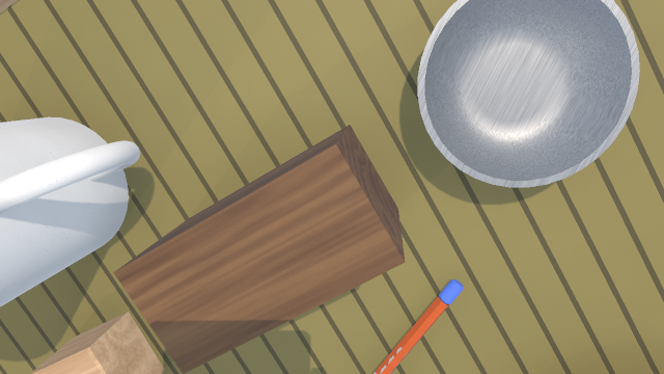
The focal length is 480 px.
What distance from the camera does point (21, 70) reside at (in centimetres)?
24.2

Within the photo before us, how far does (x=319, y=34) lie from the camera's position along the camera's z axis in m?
0.22

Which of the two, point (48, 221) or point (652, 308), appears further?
point (652, 308)

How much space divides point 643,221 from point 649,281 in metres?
0.03

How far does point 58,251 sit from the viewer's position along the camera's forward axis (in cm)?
20.2

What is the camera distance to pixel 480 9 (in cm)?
20.1

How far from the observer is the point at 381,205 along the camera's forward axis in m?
0.19

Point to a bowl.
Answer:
(527, 86)

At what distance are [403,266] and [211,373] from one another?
0.410ft

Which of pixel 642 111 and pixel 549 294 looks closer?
pixel 642 111

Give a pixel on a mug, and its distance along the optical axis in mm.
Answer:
(60,213), 198 mm

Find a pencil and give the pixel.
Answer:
(420, 327)

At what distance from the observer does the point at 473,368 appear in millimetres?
253

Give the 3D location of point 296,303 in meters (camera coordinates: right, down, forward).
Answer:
(-0.013, 0.043, 0.176)

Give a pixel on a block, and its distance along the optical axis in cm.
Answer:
(268,252), 17.3 cm

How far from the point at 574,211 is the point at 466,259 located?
55 millimetres

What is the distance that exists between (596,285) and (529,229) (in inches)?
1.73

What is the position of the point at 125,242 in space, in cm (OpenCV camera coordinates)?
(-11.1, 3.0, 25.7)

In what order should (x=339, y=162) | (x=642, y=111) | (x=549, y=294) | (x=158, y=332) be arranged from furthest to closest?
(x=549, y=294) → (x=642, y=111) → (x=158, y=332) → (x=339, y=162)

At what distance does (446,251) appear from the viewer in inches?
9.46

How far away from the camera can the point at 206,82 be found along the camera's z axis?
0.23 metres
